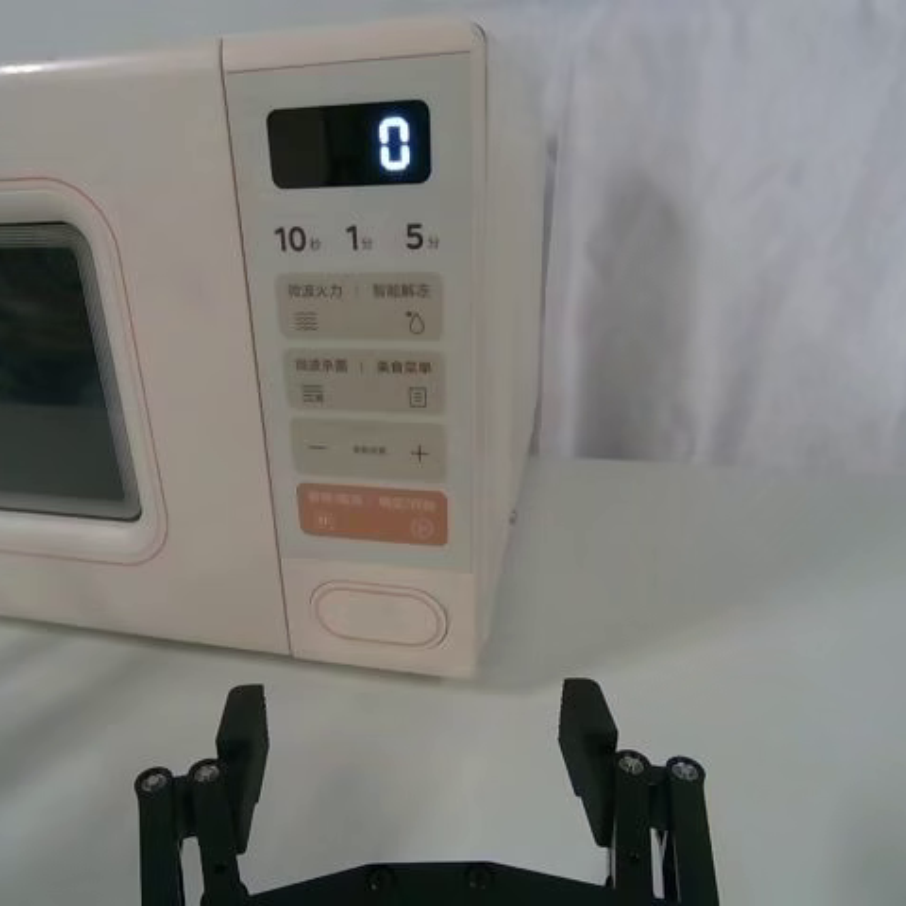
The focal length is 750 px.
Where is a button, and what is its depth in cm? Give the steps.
Position in the image: (385, 614)
Endpoints: (313, 606), (446, 622)
Size in the image = sqrt((446 - 313)^2 + (622 - 606)^2) = 134 px
Physical size ≈ 5.6 cm
Distance from the camera = focal length * physical size / size in the image = 750 * 5.6 / 134 = 31.3 cm
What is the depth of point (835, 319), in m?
0.535
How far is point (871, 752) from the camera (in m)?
0.281
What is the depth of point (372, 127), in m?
0.230
